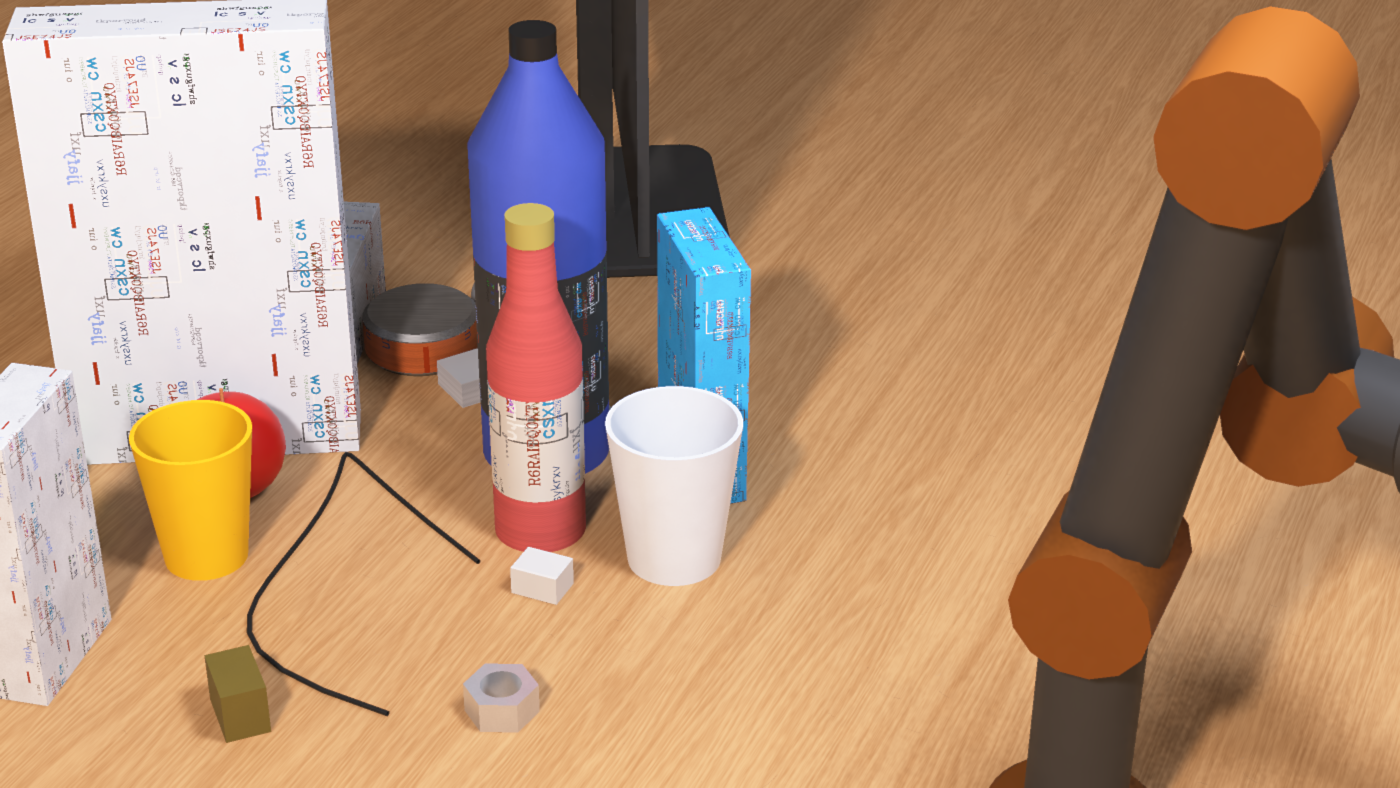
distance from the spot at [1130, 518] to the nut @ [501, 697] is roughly 0.44m
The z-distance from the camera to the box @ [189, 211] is 1.50m.
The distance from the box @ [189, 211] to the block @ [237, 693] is 0.34m.
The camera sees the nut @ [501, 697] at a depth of 1.38m.
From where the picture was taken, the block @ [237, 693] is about 1.33m away.
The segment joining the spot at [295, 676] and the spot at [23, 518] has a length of 0.19m.
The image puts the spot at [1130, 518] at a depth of 1.11m.
